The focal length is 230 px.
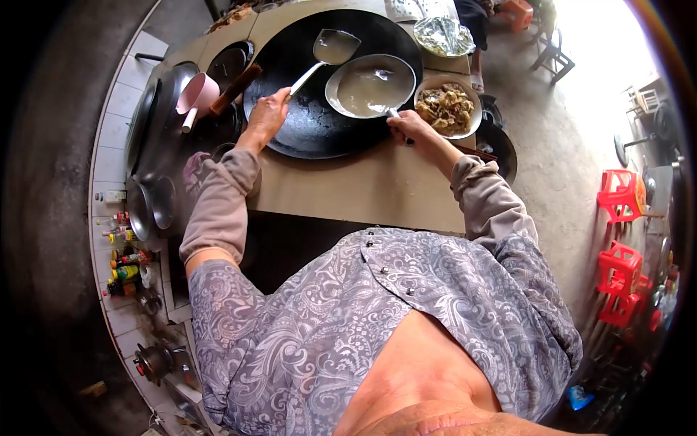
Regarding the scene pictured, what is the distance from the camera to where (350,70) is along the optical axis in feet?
1.818

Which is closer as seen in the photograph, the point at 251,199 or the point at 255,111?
the point at 255,111

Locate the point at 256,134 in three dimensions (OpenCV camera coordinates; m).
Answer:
(-0.155, -0.138, 0.353)

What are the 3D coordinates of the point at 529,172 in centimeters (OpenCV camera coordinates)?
(126.8, -28.5, 113.5)

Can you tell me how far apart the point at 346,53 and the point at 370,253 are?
0.565 m

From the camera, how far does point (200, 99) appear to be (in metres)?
0.536

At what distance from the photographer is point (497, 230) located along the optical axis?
10.98 inches

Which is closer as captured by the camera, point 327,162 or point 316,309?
point 316,309

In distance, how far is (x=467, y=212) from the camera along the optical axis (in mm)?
340

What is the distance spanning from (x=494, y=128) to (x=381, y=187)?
0.714m

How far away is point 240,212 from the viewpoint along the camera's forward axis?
336mm

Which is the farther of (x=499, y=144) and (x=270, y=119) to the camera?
(x=499, y=144)

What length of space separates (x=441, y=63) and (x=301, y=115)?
0.478 meters

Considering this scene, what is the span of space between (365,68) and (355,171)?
12.37 inches

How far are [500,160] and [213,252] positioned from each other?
107.0cm

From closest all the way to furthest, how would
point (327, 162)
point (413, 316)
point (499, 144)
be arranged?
point (413, 316), point (327, 162), point (499, 144)

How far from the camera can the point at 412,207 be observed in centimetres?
53.9

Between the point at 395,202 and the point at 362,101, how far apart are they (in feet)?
0.958

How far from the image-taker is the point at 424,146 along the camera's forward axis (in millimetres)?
406

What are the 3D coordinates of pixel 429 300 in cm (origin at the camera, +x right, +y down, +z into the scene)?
(8.4, 8.7, 20.2)

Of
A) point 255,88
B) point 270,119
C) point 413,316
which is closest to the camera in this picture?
point 413,316

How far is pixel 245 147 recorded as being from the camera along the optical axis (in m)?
0.339

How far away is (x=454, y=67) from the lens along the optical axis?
481 millimetres
